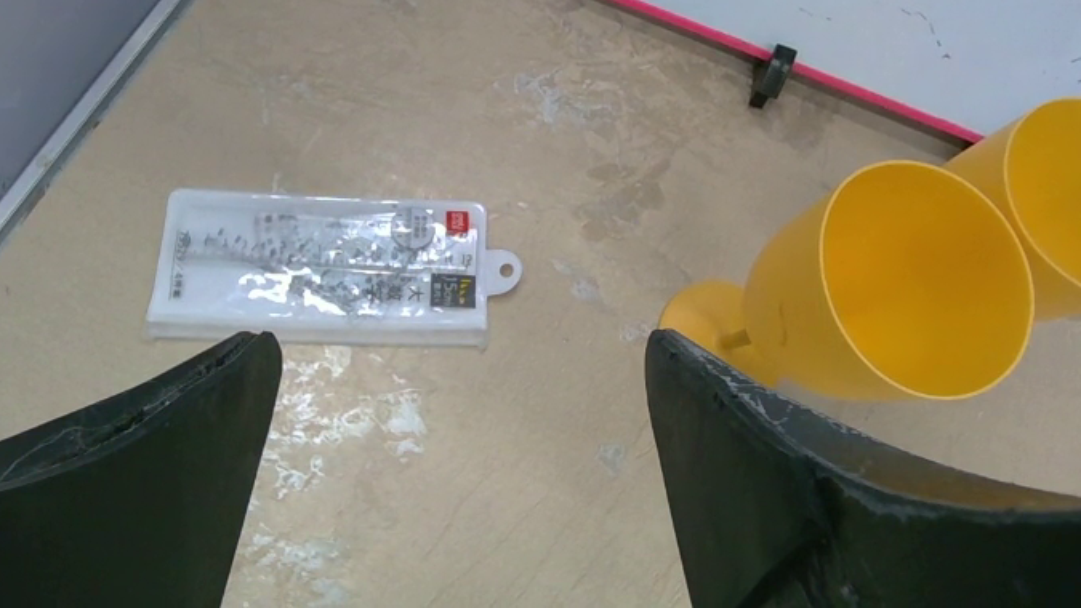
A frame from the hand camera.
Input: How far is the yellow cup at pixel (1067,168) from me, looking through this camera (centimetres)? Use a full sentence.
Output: From the lens, the yellow cup at pixel (1067,168) is about 29.2 cm away.
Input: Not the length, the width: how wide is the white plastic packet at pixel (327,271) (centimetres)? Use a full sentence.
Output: Measured across, the white plastic packet at pixel (327,271) comes to 8.0 cm.
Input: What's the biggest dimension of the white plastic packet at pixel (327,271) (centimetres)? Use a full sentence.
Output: The maximum extent of the white plastic packet at pixel (327,271) is roughly 19.2 cm.
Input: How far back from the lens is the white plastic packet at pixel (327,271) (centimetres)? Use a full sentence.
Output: The estimated depth of the white plastic packet at pixel (327,271) from the camera is 37.2 cm.
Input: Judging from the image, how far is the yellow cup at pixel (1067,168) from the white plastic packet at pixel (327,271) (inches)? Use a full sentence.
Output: The yellow cup at pixel (1067,168) and the white plastic packet at pixel (327,271) are 13.8 in apart.
